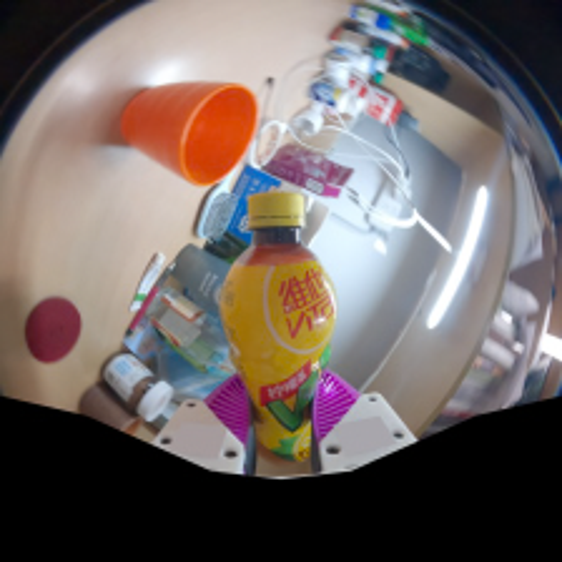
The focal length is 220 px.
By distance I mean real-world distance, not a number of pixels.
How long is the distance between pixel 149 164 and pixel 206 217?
147 millimetres

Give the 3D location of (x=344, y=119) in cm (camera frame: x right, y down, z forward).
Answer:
(14.5, -37.1, 38.8)

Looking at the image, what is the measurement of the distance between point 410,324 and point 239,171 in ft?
1.574

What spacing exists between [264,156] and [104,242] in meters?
0.323

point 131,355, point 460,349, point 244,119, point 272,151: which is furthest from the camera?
point 272,151

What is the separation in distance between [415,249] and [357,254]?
19.1 centimetres

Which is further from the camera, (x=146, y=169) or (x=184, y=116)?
(x=146, y=169)

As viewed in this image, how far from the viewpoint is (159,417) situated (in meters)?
0.302

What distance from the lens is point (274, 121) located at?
304mm

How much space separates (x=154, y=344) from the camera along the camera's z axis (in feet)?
1.166

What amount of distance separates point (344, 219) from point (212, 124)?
1.643 feet

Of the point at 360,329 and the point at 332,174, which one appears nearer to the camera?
the point at 332,174

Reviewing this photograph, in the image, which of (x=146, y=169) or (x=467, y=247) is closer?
(x=146, y=169)

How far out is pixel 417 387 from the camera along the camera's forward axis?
0.284m

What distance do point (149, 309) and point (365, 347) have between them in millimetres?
548

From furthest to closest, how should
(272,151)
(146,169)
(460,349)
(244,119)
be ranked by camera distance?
(272,151)
(460,349)
(146,169)
(244,119)

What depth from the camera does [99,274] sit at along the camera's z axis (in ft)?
0.576

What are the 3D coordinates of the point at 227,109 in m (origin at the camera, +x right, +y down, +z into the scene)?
(-0.042, -0.130, 0.124)

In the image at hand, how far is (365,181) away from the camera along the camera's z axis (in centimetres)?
57.5

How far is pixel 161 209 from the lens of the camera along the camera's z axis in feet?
0.744

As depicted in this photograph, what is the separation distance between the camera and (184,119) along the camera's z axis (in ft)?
0.272

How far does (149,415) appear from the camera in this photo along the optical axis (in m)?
0.237

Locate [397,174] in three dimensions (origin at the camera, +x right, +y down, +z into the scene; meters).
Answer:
(0.346, -0.316, 0.535)
